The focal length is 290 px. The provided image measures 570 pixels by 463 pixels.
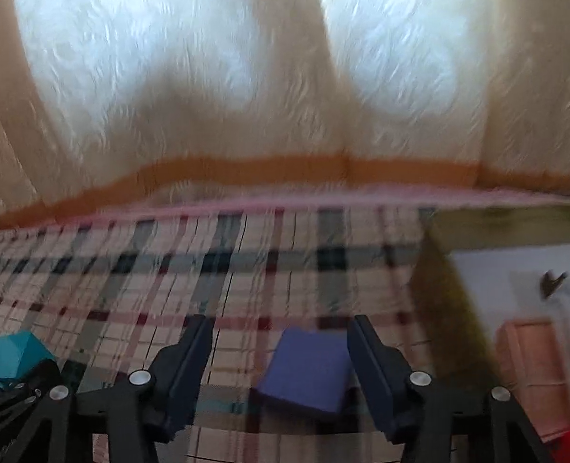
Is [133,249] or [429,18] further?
[133,249]

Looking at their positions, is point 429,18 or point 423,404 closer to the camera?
point 423,404

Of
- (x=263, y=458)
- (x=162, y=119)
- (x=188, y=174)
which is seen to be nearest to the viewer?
(x=263, y=458)

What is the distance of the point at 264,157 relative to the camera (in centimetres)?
25.4

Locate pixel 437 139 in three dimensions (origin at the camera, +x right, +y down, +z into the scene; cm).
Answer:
(13.6, -8.3, 22.7)

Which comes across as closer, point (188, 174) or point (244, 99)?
point (244, 99)

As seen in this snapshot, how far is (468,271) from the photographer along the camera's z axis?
0.163 metres

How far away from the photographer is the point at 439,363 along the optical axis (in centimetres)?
12.3

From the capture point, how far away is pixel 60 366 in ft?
0.459

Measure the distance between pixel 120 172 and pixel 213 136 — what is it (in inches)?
4.27

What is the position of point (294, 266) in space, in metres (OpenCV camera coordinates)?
(0.006, 0.024, 0.201)

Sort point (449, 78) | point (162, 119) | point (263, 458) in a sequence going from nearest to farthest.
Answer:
point (263, 458) < point (449, 78) < point (162, 119)

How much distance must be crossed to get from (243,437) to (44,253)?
0.287 m

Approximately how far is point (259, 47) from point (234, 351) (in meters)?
0.205

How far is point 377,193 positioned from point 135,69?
0.253 meters

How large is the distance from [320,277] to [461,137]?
0.185 meters

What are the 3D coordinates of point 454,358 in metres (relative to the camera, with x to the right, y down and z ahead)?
(0.078, 0.057, 0.108)

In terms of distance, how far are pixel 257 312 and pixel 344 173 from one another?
0.157 m

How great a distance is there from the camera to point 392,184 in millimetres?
264

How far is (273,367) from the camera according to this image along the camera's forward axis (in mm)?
124

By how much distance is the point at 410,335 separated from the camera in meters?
0.149

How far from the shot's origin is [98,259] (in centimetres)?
22.4

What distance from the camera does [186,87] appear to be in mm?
227
